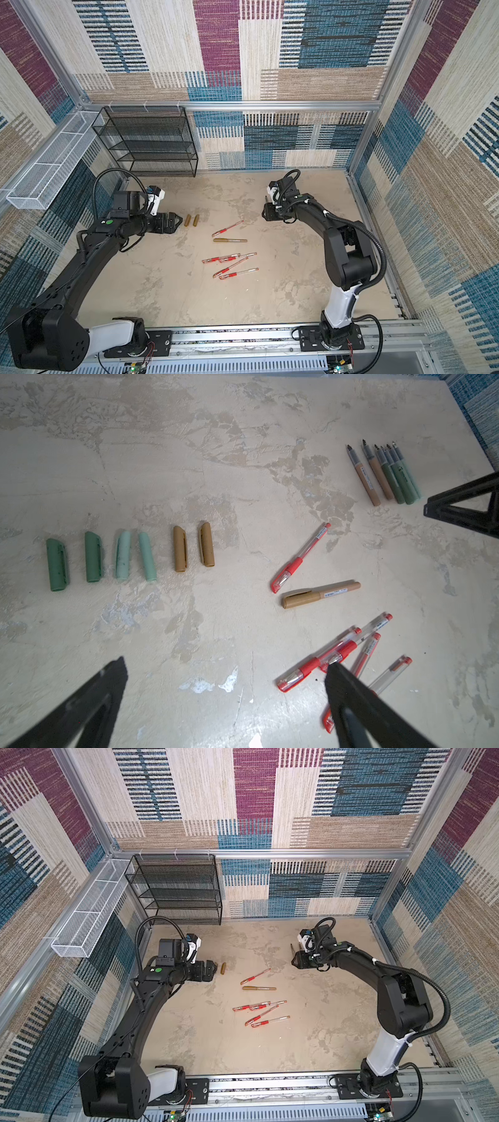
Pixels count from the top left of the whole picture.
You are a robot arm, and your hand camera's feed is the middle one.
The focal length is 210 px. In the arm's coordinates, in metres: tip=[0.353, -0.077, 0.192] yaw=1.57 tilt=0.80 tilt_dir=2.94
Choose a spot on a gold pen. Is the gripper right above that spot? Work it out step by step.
Gold pen: pixel (320, 594)
Spot straight below the gripper: (193, 645)
Offset right in the image ≈ 0.180 m
Offset up in the image ≈ 0.062 m
Image right, in the arm's axes = (cos(yaw), sin(yaw)) = (cos(1.57), sin(1.57)) = (0.001, 1.000)
Image up, in the arm's axes = (-sin(yaw), cos(yaw)) = (-1.000, 0.001)
Move = offset right · image right + offset up · image up = 0.180 · (0.001, 1.000) + 0.062 · (-1.000, 0.001) = (-0.062, 0.180) m
Target = tip + move = (0.353, -0.077) + (-0.062, 0.180) = (0.291, 0.103) m
Distance to move = √((-0.062)² + 0.180²) = 0.190 m
Lined up (within 0.02 m)? 0.190 ≥ 0.02, so no
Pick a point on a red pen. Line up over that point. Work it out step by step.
Red pen: pixel (298, 558)
Spot straight below the gripper: (193, 645)
Offset right in the image ≈ 0.151 m
Offset up in the image ≈ 0.111 m
Image right, in the arm's axes = (cos(yaw), sin(yaw)) = (cos(1.57), sin(1.57)) = (0.001, 1.000)
Image up, in the arm's axes = (-sin(yaw), cos(yaw)) = (-1.000, 0.001)
Move = offset right · image right + offset up · image up = 0.151 · (0.001, 1.000) + 0.111 · (-1.000, 0.001) = (-0.111, 0.151) m
Target = tip + move = (0.353, -0.077) + (-0.111, 0.151) = (0.242, 0.074) m
Distance to move = √((-0.111)² + 0.151²) = 0.187 m
Lined up to begin with (within 0.02 m)? 0.187 ≥ 0.02, so no
